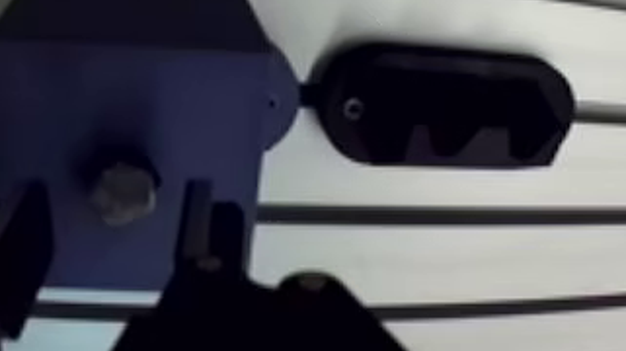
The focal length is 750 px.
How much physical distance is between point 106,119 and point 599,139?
21.5 cm

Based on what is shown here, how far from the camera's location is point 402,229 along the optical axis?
12.10 inches

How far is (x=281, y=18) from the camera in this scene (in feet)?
0.843

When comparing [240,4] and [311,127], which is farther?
[311,127]

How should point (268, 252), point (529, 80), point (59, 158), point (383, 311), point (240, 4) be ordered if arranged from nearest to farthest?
point (59, 158), point (240, 4), point (529, 80), point (268, 252), point (383, 311)

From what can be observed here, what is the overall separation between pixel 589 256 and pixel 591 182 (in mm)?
41

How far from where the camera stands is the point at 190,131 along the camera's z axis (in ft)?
0.632

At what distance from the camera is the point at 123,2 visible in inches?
8.35

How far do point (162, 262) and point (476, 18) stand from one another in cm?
14.7

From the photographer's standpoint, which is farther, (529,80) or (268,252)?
(268,252)

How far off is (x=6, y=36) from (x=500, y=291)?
0.245m

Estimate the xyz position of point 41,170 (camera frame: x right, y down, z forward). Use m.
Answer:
(-0.071, -0.001, 0.189)

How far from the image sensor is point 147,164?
0.629 feet

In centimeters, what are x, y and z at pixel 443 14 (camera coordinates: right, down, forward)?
(4.8, -5.8, 26.8)

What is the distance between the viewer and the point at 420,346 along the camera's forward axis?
342 mm

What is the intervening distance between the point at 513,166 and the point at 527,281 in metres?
0.094

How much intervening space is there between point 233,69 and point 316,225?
0.401 ft

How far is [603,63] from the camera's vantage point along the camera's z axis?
29.1 centimetres

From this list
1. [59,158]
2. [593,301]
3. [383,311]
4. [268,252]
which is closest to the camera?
[59,158]

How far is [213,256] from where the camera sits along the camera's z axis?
14.3 cm

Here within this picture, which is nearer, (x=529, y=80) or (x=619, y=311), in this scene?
(x=529, y=80)

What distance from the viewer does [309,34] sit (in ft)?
0.858

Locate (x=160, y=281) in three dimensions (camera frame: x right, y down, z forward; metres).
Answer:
(-0.043, 0.031, 0.210)
